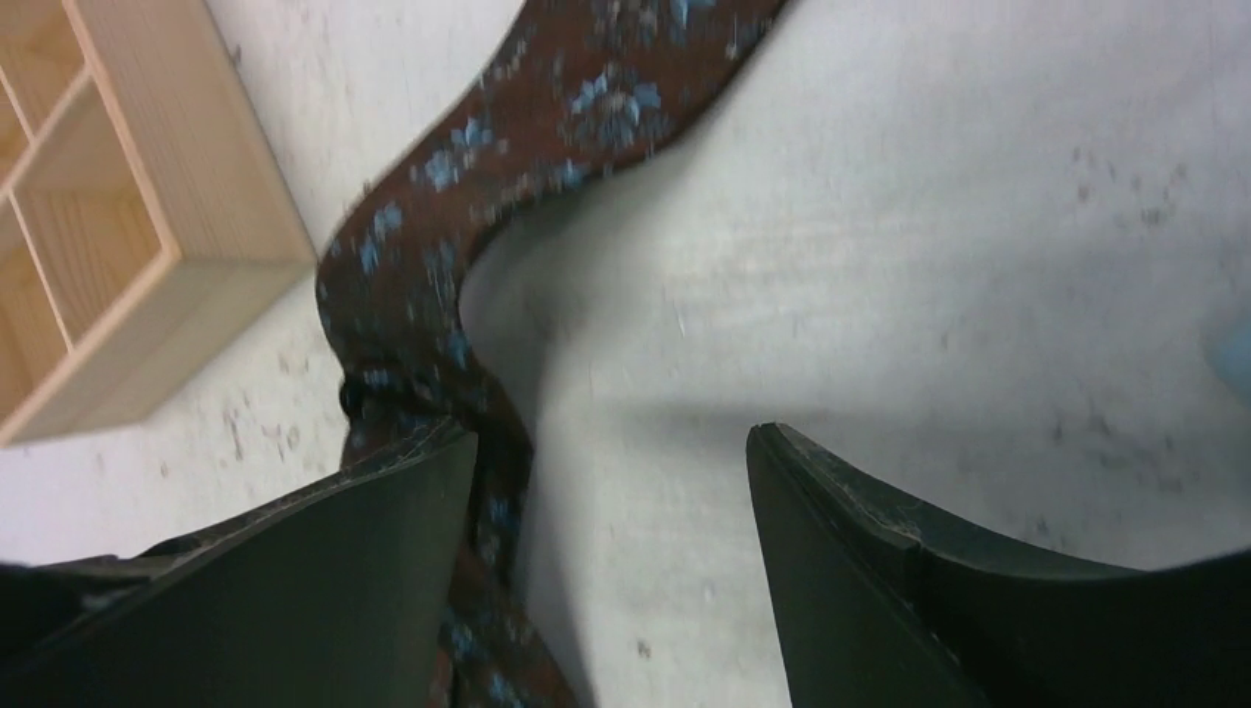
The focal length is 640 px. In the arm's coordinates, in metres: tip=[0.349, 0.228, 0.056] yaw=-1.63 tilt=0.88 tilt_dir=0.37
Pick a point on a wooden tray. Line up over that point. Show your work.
Wooden tray: pixel (189, 258)
Spot straight below the gripper: (681, 401)
Offset right in the picture ≈ -0.153 m
Offset up in the picture ≈ 0.043 m
Picture right, in the arm's axes = (cos(yaw), sin(yaw)) = (cos(-1.63), sin(-1.63)) = (-0.059, -0.998)
Picture up, in the arm's axes = (-sin(yaw), cos(yaw)) = (0.998, -0.059)
Move = offset right × picture right + offset up × picture up = -0.153 × (-0.059, -0.998) + 0.043 × (0.998, -0.059) = (0.052, 0.150) m
Target = tip + move = (0.349, 0.228) + (0.052, 0.150) = (0.401, 0.378) m
Distance to move = √(0.052² + 0.150²) = 0.159 m
Lined up before the move (within 0.02 m)? 0.159 ≥ 0.02, so no
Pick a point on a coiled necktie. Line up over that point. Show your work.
Coiled necktie: pixel (610, 70)
Spot straight below the gripper: (681, 401)
Offset right in the picture ≈ -0.020 m
Offset up in the picture ≈ 0.096 m
Picture right, in the arm's axes = (cos(yaw), sin(yaw)) = (cos(-1.63), sin(-1.63)) = (-0.059, -0.998)
Picture up, in the arm's axes = (-sin(yaw), cos(yaw)) = (0.998, -0.059)
Move = offset right × picture right + offset up × picture up = -0.020 × (-0.059, -0.998) + 0.096 × (0.998, -0.059) = (0.097, 0.014) m
Target = tip + move = (0.349, 0.228) + (0.097, 0.014) = (0.446, 0.242) m
Distance to move = √(0.097² + 0.014²) = 0.098 m
Lined up before the move (within 0.02 m)? 0.098 ≥ 0.02, so no
